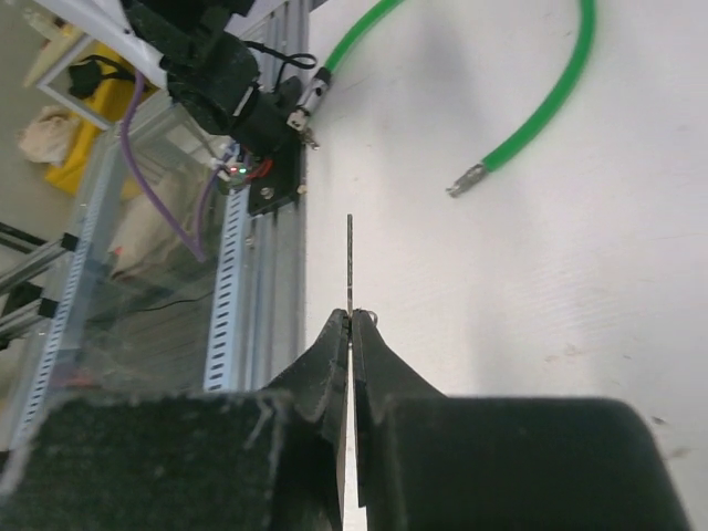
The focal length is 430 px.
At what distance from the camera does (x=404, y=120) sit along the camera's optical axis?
417mm

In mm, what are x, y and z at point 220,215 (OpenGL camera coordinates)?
(-171, 68, -546)

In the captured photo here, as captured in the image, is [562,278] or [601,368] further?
[562,278]

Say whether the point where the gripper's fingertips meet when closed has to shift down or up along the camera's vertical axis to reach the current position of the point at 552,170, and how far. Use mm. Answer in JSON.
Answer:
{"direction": "up", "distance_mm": 89}

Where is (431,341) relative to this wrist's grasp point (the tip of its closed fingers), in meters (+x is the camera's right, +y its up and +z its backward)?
(0.056, -0.035, -0.160)

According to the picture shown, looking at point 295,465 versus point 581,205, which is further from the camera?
point 581,205

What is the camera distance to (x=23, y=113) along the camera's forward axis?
2.393m

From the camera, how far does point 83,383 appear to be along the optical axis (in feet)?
1.966

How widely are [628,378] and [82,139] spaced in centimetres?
280.2

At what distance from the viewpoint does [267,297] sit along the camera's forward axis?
0.426 m

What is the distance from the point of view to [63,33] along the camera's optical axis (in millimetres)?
1824

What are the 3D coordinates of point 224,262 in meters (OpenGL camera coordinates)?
(-0.150, 0.007, -0.490)

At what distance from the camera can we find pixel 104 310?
26.18 inches

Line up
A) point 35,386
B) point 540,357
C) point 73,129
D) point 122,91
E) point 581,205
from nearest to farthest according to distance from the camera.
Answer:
point 540,357, point 581,205, point 35,386, point 73,129, point 122,91

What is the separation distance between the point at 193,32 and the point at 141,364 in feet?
1.328

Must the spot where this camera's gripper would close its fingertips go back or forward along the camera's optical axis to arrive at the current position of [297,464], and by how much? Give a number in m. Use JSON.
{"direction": "back", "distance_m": 0.106}

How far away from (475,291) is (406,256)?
0.223 ft

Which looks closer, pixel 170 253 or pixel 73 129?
pixel 170 253

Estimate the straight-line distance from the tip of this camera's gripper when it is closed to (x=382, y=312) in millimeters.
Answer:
195

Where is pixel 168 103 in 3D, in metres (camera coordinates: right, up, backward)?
(-0.338, 0.298, -0.772)

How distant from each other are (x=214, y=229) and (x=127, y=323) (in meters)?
0.206

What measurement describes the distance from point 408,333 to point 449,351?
0.036m

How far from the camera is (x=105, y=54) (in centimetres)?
259.7

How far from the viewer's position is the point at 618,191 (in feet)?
0.918

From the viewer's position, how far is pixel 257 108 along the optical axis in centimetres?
45.8

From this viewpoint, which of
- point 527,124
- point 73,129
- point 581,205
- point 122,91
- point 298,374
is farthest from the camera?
point 122,91

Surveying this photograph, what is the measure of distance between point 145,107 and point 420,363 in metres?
0.796
